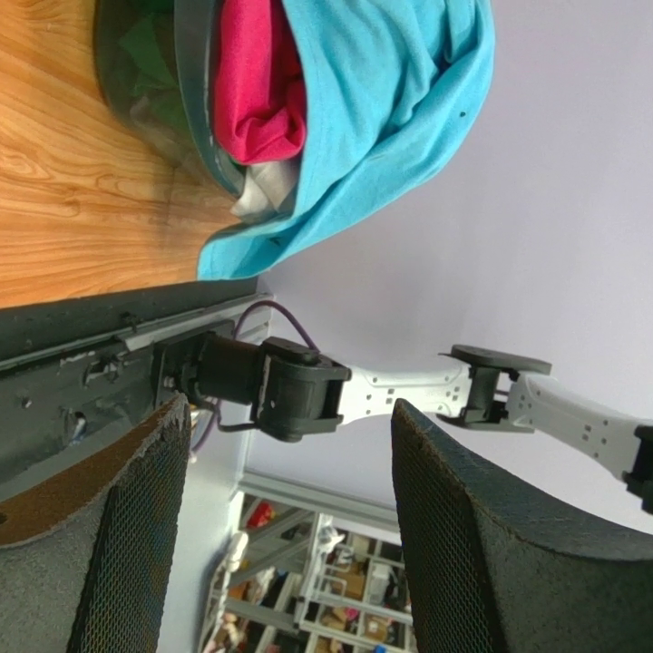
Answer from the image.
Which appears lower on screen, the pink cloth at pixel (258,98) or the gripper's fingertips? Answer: The gripper's fingertips
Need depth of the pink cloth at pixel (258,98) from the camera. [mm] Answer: ~325mm
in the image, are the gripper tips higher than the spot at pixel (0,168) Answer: No
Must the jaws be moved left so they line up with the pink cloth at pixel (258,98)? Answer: Yes
